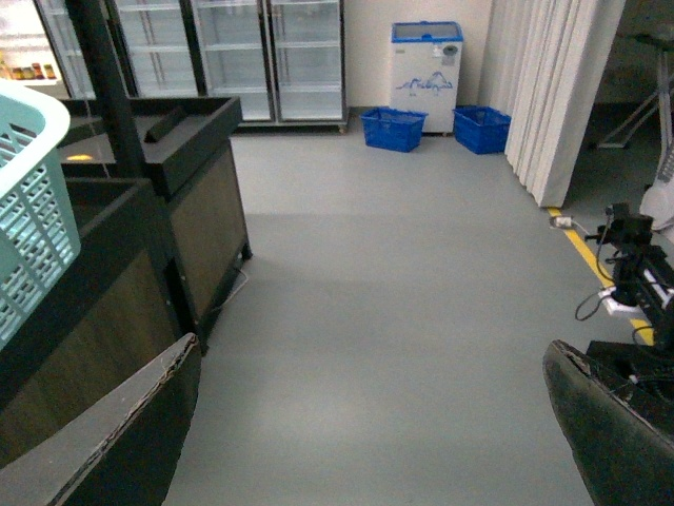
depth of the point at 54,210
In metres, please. 0.388 m
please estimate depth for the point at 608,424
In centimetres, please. 7.8 cm
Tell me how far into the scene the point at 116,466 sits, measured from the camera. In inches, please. 2.7 in
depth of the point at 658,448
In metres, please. 0.068 m
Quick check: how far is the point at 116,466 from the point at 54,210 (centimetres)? 40.1 cm
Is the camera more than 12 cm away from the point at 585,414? no
